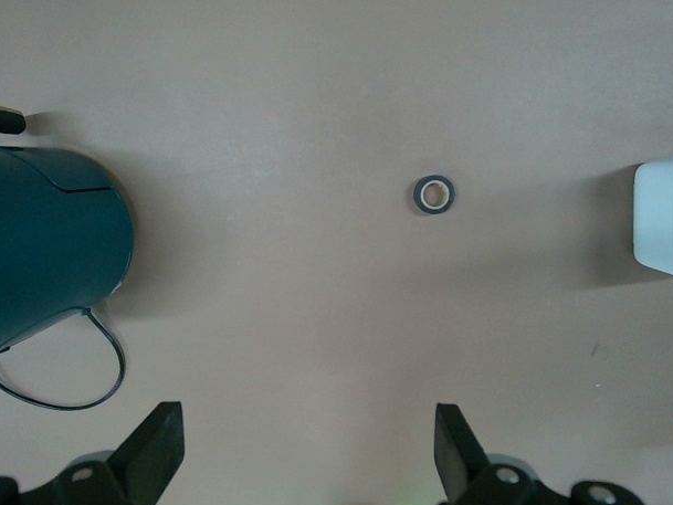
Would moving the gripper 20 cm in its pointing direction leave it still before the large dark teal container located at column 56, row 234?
yes
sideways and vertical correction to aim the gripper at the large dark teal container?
29.2 cm to the left; 7.4 cm up
